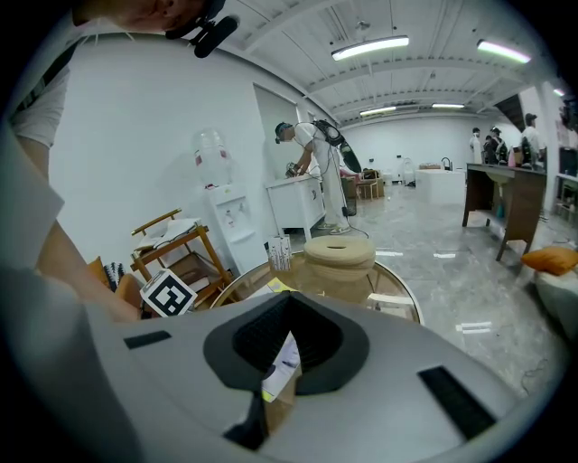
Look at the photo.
Tell me how much more distant the point at (x=310, y=188) is than the point at (x=409, y=242).
(1) 54 cm
(2) 111 cm
(1)
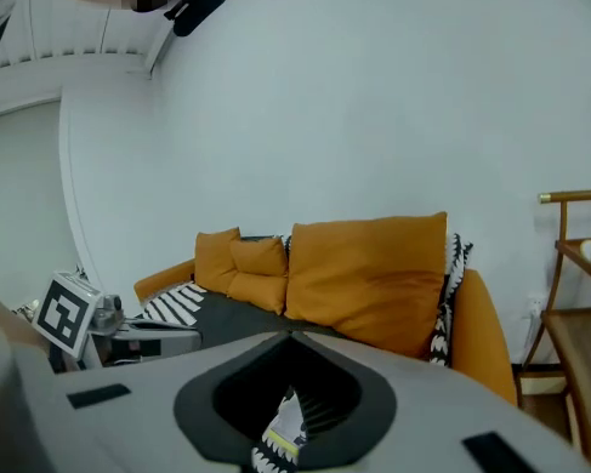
Tell me how much more distant the point at (x=163, y=130) is than the point at (x=380, y=331).
(1) 80 cm
(2) 113 cm
(2)
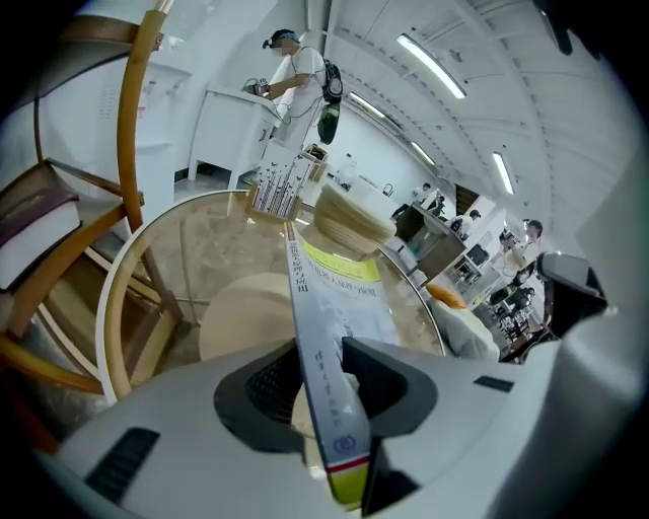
Tell me how much more distant the point at (x=386, y=158) is than the point at (x=446, y=349).
(1) 106 cm
(2) 202 cm
(3) 383 cm
(3)
